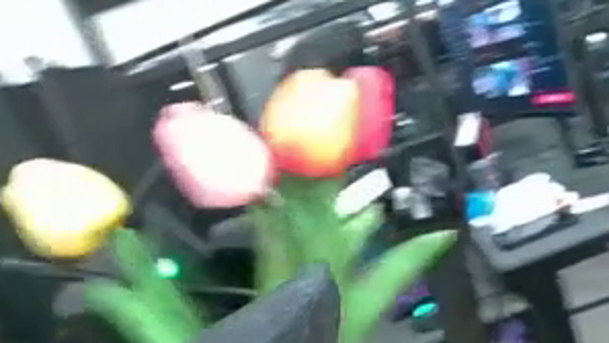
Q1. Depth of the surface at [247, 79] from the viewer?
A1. The camera is 3.68 m from the surface at [247, 79].

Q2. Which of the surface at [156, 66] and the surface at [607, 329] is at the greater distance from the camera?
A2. The surface at [156, 66], it's more distant.

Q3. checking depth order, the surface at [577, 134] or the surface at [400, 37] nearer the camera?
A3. Closer: the surface at [577, 134]

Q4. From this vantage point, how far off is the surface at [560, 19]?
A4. Estimated at 1.08 m.

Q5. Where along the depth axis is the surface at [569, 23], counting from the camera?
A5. I'd say 1.07 m.

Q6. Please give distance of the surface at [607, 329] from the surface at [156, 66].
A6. Roughly 2.57 m.

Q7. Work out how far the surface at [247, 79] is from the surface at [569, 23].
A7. Approximately 2.72 m.

